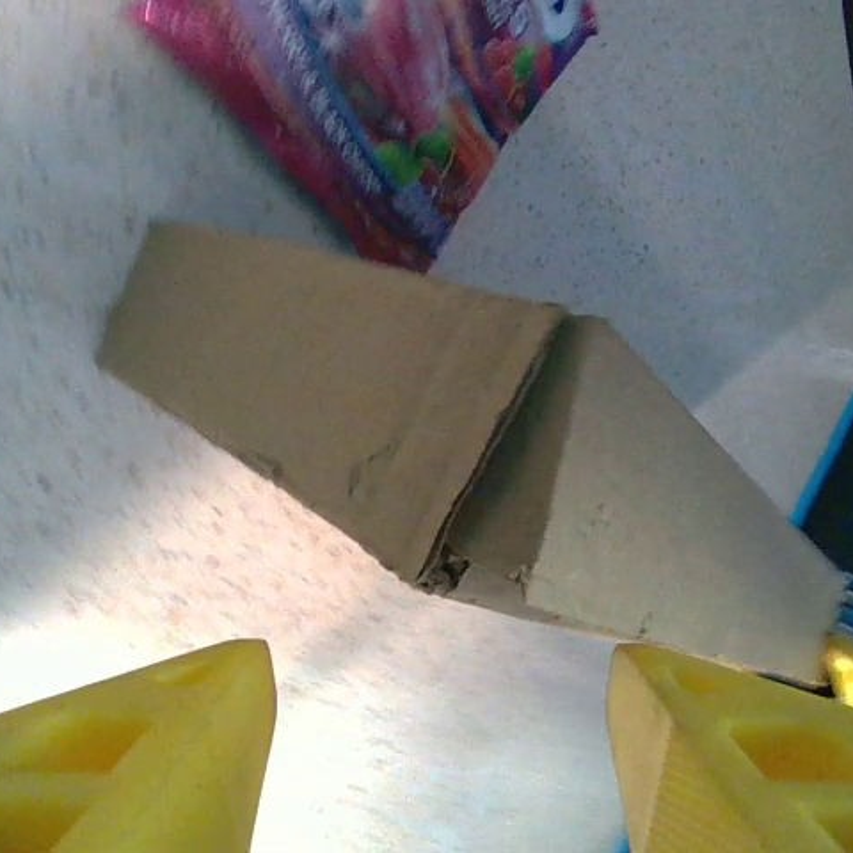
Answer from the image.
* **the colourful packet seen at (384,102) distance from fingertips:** 18.4 centimetres.
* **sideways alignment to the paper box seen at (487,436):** 0.8 centimetres right.
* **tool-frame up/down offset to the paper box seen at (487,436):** 1.9 centimetres up.
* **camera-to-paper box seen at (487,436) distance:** 11.4 centimetres.
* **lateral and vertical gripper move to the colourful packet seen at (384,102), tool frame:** 1.9 centimetres left, 6.5 centimetres up.
